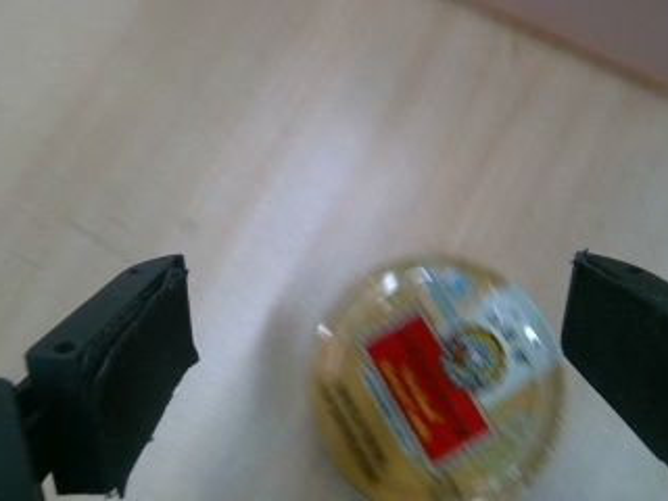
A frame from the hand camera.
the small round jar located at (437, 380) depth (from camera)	121 millimetres
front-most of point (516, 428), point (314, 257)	point (516, 428)
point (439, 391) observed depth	121 millimetres
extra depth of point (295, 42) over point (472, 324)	43 millimetres
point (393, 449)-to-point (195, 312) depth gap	32 millimetres
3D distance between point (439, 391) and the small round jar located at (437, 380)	3 millimetres
